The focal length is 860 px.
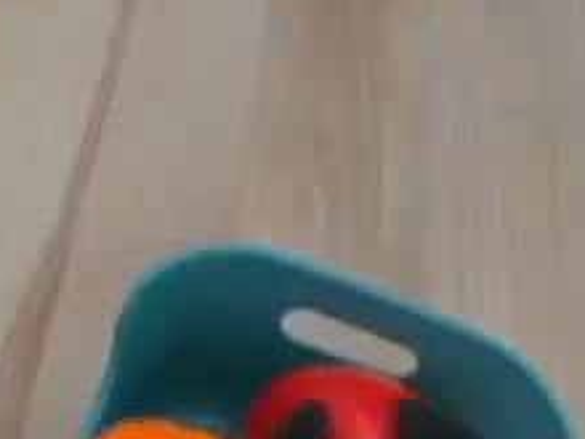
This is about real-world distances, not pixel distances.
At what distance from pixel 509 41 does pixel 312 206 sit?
0.13 m

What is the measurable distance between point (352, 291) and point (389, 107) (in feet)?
0.45

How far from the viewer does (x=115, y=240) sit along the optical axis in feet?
0.81

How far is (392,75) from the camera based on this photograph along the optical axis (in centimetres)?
32.4

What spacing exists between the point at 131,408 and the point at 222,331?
0.100 ft

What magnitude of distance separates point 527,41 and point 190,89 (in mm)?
153

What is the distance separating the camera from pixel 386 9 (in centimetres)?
34.5

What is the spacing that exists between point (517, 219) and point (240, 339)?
0.14m

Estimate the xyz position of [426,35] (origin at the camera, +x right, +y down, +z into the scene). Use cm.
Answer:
(5.2, -7.1, 34.3)

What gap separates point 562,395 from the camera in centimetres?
26.5

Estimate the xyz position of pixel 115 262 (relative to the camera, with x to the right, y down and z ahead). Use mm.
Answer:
(-51, 12, 244)

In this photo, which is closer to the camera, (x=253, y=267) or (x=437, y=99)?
(x=253, y=267)

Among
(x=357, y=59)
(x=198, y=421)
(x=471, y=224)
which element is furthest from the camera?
(x=357, y=59)

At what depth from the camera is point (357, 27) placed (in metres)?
0.33

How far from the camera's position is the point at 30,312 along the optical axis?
227 mm

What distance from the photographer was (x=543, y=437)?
18.5 cm

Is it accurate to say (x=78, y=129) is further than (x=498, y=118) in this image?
No

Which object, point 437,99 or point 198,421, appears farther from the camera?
point 437,99

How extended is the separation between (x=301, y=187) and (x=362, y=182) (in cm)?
2.2

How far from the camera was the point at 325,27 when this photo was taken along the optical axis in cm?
32.8

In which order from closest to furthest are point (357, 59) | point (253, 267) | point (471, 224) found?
point (253, 267), point (471, 224), point (357, 59)

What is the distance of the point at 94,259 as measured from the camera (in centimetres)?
24.2

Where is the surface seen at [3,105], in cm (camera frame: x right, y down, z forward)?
(-8.8, -3.5, 26.3)
